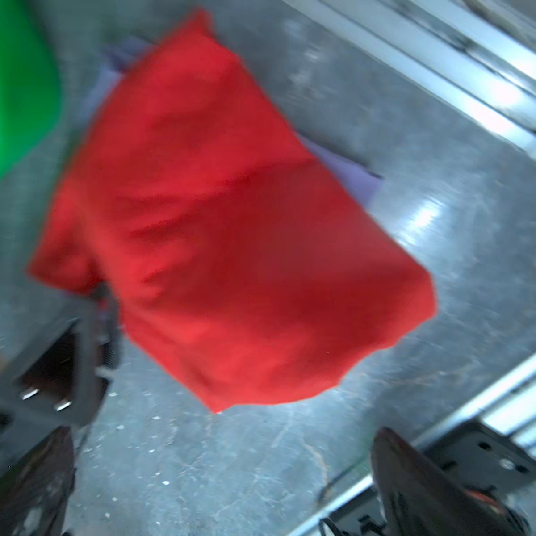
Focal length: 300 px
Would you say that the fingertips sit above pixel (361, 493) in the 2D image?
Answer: yes
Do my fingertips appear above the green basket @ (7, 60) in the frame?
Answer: no
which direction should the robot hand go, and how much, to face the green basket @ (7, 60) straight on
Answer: left: 11.2 centimeters / up: 10.8 centimeters
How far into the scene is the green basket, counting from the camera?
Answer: 15.7 centimeters
